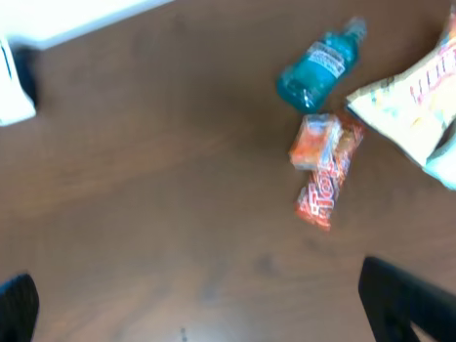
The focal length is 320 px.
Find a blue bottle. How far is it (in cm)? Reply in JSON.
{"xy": [320, 70], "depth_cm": 49.7}
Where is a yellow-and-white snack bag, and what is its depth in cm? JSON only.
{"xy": [421, 93], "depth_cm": 43.9}
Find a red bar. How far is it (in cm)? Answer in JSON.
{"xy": [320, 196], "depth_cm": 45.3}
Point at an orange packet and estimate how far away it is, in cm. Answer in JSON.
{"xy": [315, 142], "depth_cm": 46.3}
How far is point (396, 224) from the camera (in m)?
0.45
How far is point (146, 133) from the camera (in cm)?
55.1
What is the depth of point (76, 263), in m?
0.49
